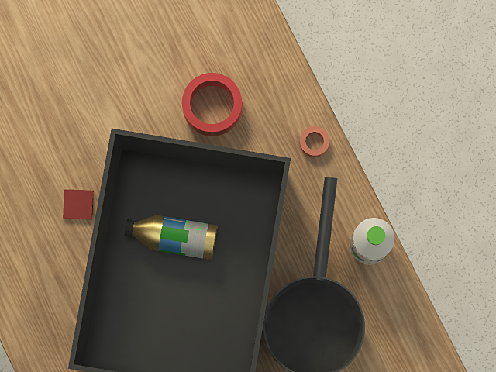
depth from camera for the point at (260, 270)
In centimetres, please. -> Roughly 305 cm from the viewpoint.
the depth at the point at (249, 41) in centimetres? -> 311 cm or so.
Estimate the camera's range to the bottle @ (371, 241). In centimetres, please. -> 290 cm or so.
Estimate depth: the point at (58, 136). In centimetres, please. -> About 308 cm.
